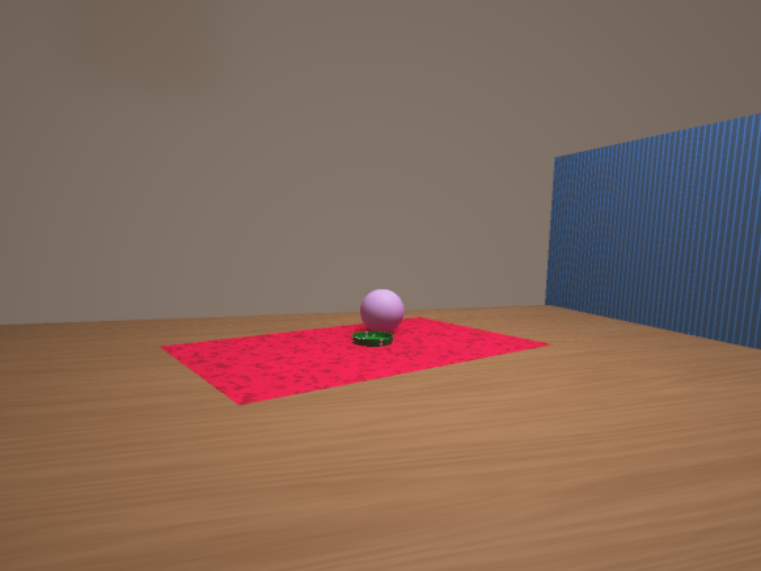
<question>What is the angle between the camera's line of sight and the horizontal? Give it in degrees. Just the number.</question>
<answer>6</answer>
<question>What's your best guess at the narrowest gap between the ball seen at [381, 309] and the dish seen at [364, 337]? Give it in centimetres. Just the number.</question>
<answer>1.7</answer>
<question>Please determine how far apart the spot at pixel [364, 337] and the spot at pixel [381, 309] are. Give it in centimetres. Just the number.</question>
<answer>5.0</answer>
